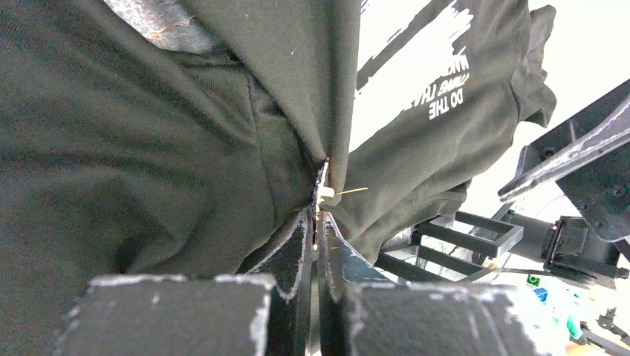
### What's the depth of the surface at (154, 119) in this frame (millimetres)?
About 119 millimetres

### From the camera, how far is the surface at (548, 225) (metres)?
About 0.454 metres

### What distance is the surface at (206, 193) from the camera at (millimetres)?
About 140 millimetres

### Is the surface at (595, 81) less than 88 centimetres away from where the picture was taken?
Yes

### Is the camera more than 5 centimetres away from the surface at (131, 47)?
Yes

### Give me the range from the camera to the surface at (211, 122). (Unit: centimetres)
About 13.1 centimetres

